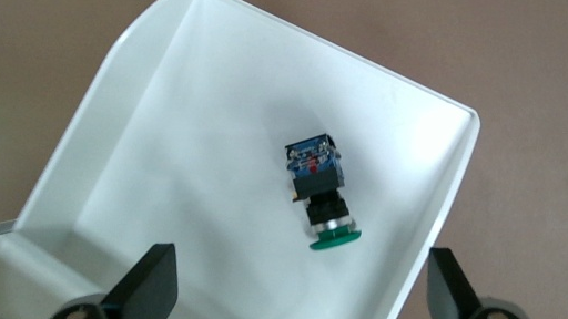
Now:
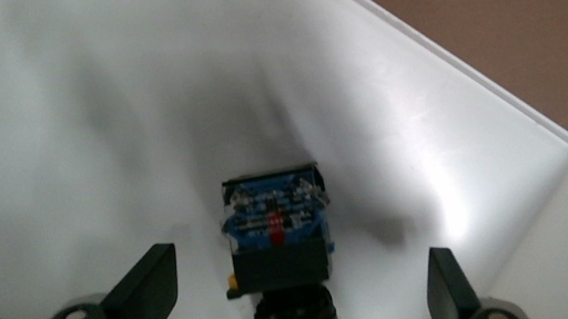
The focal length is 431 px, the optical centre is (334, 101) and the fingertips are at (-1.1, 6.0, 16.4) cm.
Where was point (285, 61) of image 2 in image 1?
[309, 88]
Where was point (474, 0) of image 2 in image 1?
[425, 39]
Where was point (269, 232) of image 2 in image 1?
[309, 166]
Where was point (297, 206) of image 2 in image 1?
[321, 153]
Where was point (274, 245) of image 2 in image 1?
[312, 173]
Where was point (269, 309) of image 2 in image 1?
[312, 204]
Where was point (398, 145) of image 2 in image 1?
[373, 124]
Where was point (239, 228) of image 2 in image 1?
[294, 167]
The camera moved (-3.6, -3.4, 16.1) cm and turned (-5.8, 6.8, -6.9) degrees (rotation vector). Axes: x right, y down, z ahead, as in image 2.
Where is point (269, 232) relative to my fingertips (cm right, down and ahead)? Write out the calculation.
Match in image 1: (309, 166)
Lens distortion: small
With the camera's turn undone = (309, 166) rotated by (5.8, -6.8, 6.9) degrees = (253, 116)
Parallax in y = 116 - 232 = -116 px
Pixels from centre = 116 - 101 = 15 px
Depth = (focal length * move down - pixels from centre * move ahead) / parallax = (431 * (-3.4) - 15 * 16.1) / (-116) = (-1465.4 - 241.5) / (-116) = -1706.9 / (-116) = 14.7 cm
Right of the camera = (x - centre x) * depth / focal length = (269 - 334) * 14.7 / 431 = -2.2 cm
Down from the camera = (y - centre y) * depth / focal length = (232 - 101) * 14.7 / 431 = 4.5 cm
From the fingertips = (right, down, depth) - fingertips = (-2.2, 4.5, 14.7) - (-1.1, 6.0, 16.4) = (-1.1, -1.5, -1.7) cm
Between the fingers? maybe
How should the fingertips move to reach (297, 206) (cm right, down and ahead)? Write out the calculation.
Match in image 1: (321, 153)
Lens distortion: small
With the camera's turn undone = (321, 153) rotated by (5.8, -6.8, 6.9) degrees = (266, 104)
Parallax in y = 104 - 206 = -102 px
Pixels from centre = 104 - 101 = 3 px
Depth = (focal length * move down - pixels from centre * move ahead) / parallax = (431 * (-3.4) - 3 * 16.1) / (-102) = (-1465.4 - 48.3) / (-102) = -1513.7 / (-102) = 14.8 cm
Right of the camera = (x - centre x) * depth / focal length = (297 - 334) * 14.8 / 431 = -1.3 cm
Down from the camera = (y - centre y) * depth / focal length = (206 - 101) * 14.8 / 431 = 3.6 cm
From the fingertips = (right, down, depth) - fingertips = (-1.3, 3.6, 14.8) - (-1.1, 6.0, 16.4) = (-0.2, -2.4, -1.6) cm
Between the fingers? no
